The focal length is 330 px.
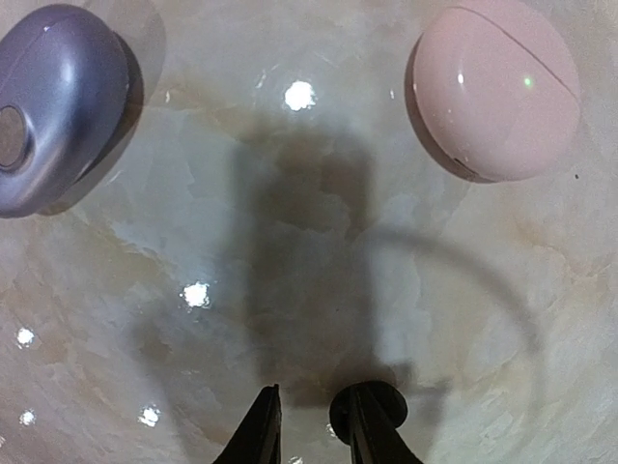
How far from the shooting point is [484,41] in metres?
0.059

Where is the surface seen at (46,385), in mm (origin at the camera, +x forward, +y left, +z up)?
(103, 118, -69)

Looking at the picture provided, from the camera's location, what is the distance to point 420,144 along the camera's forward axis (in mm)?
84

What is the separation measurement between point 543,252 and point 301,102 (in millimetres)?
93

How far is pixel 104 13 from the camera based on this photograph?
71 millimetres

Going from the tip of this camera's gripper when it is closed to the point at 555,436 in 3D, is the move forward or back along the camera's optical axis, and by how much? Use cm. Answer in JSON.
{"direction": "forward", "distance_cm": 2.9}

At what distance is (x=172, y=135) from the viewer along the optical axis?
82 mm

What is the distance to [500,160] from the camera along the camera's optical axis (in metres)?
0.069

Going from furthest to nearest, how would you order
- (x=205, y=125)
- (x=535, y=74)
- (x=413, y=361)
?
1. (x=413, y=361)
2. (x=205, y=125)
3. (x=535, y=74)

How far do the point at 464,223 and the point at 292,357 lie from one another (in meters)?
0.067

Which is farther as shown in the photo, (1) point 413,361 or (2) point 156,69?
(1) point 413,361

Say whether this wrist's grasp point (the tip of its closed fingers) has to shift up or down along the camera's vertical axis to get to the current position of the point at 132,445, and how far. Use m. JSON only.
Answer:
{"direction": "down", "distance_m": 0.043}

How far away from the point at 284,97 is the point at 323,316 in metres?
0.063

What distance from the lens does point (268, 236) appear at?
8.9cm

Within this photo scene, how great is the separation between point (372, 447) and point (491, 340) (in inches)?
2.57

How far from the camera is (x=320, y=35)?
76mm

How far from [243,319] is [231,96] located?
6.4cm

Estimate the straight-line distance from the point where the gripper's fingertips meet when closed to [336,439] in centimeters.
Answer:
3.4

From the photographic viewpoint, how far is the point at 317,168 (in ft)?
0.280

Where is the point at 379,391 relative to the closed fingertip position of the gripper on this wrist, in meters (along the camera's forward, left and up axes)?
(0.007, -0.022, -0.001)

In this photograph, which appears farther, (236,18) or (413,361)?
(413,361)

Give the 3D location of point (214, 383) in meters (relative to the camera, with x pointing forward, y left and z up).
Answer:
(0.102, 0.033, -0.052)

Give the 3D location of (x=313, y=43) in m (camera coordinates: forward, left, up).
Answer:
(0.077, -0.001, 0.049)

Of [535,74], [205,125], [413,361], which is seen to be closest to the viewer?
[535,74]

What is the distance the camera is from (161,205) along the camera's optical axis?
86mm

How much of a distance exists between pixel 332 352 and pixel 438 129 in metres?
0.072

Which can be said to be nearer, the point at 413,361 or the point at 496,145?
the point at 496,145
